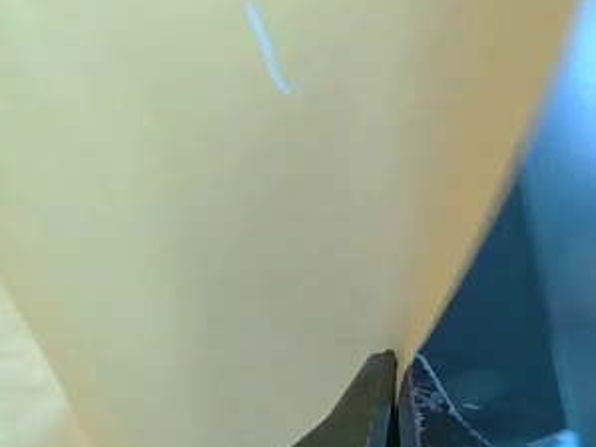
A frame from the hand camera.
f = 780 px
Q: What's the z-distance of the spot at pixel (299, 82) from the camera? A rough figure will do.
A: Somewhere near 34 cm.
Q: Estimate the distance from the camera to the spot at pixel (381, 44). A rough figure will do.
A: Around 35 cm.
Q: How far into the scene is the spot at pixel (477, 58), counting from the camera? A rough figure will do.
A: About 36 cm from the camera.
